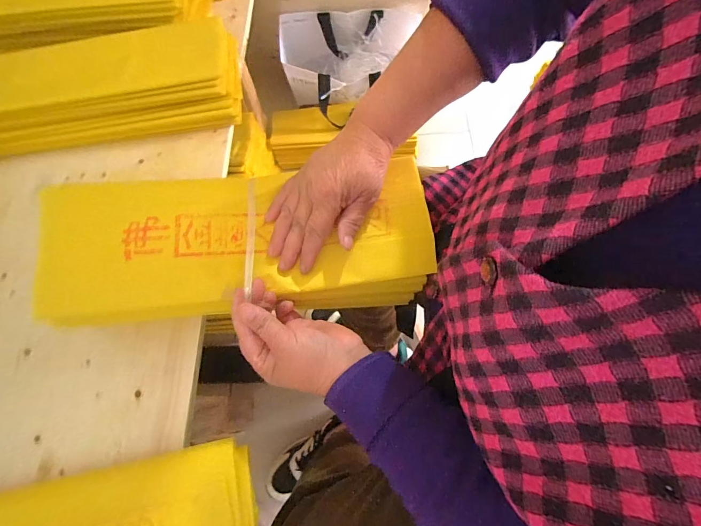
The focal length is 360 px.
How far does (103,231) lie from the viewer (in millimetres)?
342

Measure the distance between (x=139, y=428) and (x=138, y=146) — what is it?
1.209 feet

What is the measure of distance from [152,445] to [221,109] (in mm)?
408

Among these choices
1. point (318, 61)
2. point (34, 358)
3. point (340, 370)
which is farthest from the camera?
point (318, 61)

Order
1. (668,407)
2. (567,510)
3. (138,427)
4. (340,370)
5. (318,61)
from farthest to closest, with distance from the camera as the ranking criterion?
(318,61) > (138,427) > (340,370) > (567,510) > (668,407)

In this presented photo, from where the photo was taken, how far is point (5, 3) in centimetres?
50.6

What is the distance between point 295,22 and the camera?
2.849 feet

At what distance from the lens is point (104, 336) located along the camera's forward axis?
0.416m

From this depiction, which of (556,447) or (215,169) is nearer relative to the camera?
(556,447)

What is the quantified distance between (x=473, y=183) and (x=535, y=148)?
8.0 centimetres

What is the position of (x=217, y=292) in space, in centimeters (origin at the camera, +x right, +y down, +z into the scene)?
(-12.9, 2.9, 35.1)

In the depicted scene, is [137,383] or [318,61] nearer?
[137,383]

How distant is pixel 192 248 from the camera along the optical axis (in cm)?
34.4

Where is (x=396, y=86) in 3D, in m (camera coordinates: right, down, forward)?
(0.040, -0.154, 0.317)

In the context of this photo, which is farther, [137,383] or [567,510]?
[137,383]

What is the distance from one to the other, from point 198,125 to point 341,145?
0.272 metres

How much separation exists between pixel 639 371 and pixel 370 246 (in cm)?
24.0

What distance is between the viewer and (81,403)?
39.2cm

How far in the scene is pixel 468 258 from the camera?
7.93 inches

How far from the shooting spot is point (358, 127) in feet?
1.103

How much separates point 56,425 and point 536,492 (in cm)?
45.9

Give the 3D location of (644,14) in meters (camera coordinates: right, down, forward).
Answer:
(0.119, -0.100, 0.147)

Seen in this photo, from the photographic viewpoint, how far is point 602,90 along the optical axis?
159 millimetres
